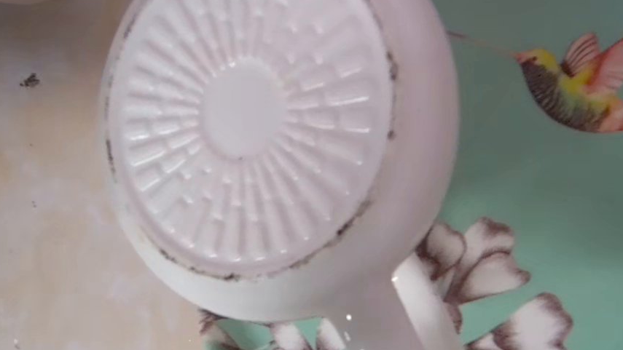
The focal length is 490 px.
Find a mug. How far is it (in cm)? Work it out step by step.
Position in the image: (283, 100)
Endpoints: (111, 184), (451, 171)
Apparent size = √((451 - 111)² + (184 - 171)²) = 340 px
True size ≈ 8.1 cm
Distance from the camera = focal length · true size / apparent size = 490 · 8.1 / 340 = 11.7 cm
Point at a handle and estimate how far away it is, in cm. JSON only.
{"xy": [390, 319], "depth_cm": 11.1}
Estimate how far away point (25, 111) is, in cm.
25.3
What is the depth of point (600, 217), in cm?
16.6
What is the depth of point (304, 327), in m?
0.199
